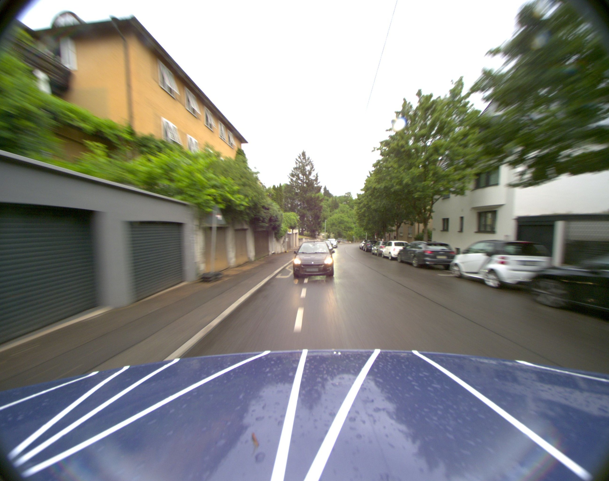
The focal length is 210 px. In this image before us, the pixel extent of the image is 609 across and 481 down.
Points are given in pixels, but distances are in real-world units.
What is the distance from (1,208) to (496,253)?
10833 millimetres

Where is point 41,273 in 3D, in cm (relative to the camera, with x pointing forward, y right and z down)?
(355, -439, 52)

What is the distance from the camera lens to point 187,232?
726 cm

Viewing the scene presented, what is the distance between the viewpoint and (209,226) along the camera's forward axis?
7847mm

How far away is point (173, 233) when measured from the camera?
6777 millimetres

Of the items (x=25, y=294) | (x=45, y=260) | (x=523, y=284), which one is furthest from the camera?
(x=523, y=284)

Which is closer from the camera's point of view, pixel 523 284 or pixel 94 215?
pixel 94 215

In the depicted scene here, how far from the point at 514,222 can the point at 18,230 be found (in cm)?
1901

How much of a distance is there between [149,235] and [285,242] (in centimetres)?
1873

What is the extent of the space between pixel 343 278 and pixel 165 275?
6.30m

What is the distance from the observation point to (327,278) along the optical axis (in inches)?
350

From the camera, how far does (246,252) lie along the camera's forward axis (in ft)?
43.9

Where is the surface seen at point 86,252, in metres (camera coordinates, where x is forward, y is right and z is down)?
(4.24, -4.35, 0.20)

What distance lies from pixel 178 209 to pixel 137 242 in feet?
5.89

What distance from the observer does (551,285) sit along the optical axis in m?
4.98

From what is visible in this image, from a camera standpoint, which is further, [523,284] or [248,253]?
[248,253]

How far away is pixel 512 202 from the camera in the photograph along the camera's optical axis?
41.4 feet

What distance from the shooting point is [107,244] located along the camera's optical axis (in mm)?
4438

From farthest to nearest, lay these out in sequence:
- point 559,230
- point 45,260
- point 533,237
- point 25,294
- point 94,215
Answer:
point 533,237 → point 559,230 → point 94,215 → point 45,260 → point 25,294

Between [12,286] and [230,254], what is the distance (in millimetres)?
7594

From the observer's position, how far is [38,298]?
3.52 meters

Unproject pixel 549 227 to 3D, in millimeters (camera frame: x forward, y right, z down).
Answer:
(10778, 12287, -768)

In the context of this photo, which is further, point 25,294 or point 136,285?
point 136,285
